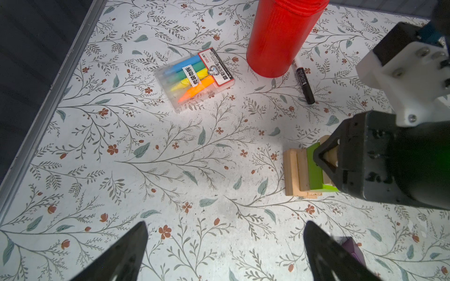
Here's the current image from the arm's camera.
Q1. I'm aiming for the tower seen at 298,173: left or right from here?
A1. right

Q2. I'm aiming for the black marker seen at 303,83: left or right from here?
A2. right

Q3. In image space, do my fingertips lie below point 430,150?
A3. yes

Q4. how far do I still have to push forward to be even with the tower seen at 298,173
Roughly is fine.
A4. approx. 15cm

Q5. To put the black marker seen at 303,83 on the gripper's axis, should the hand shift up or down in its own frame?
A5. up

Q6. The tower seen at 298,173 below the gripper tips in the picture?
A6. no

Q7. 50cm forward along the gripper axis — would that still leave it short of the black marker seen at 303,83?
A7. no

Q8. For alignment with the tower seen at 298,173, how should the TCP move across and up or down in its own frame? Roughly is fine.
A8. right 12cm, down 8cm

